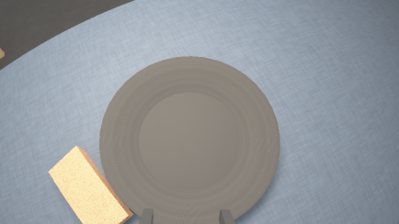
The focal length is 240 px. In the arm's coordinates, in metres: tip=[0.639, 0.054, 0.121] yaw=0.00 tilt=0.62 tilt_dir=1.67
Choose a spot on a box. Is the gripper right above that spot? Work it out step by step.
Box: pixel (89, 194)
Spot straight below the gripper: (187, 208)
Offset right in the image ≈ -0.134 m
Offset up in the image ≈ 0.014 m
Image right, in the arm's axes = (cos(yaw), sin(yaw)) = (cos(0.00), sin(0.00)) = (1.000, 0.000)
Image up, in the arm's axes = (-sin(yaw), cos(yaw)) = (0.000, 1.000)
Move = offset right * image right + offset up * image up = -0.134 * (1.000, 0.000) + 0.014 * (0.000, 1.000) = (-0.134, 0.014) m
Goal = tip + move = (0.639, 0.054) + (-0.134, 0.014) = (0.505, 0.068) m
Distance to move = sqrt((-0.134)^2 + 0.014^2) = 0.135 m
Lined up (within 0.02 m)? 0.135 >= 0.02, so no
